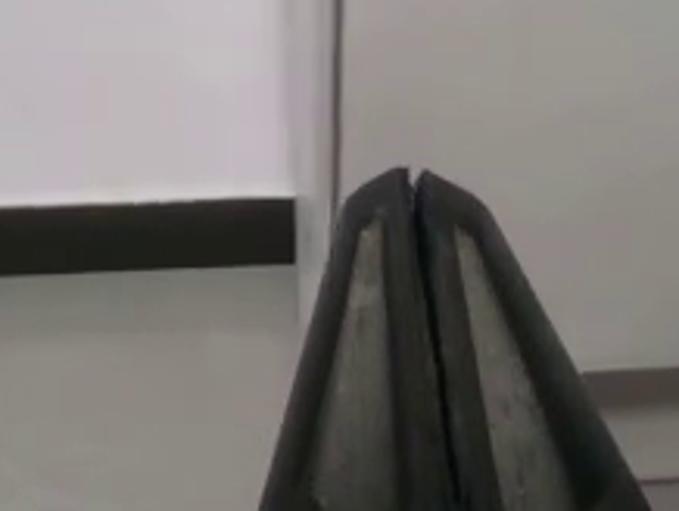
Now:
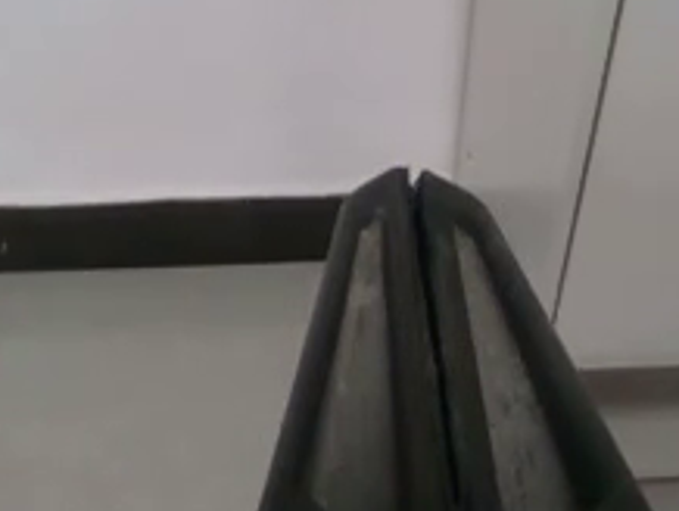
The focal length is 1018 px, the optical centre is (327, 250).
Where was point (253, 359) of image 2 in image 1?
[77, 372]
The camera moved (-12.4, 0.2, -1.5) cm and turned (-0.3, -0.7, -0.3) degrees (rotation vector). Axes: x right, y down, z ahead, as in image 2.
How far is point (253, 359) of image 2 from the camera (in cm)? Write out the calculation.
Match in image 1: (77, 372)
Lens distortion: small
Corrected for the turn = (77, 372) rotated by (0.3, 0.7, 0.3) degrees = (90, 365)
Parallax in x = 90 - 253 = -163 px
Pixels from centre = 90 - 327 = -237 px
Depth = (focal length * move right - pixels from centre * move ahead) / parallax = (1018 * (-12.4) - (-237) * (-1.5)) / (-163) = (-12623.2 - 355.5) / (-163) = -12978.7 / (-163) = 79.6 cm
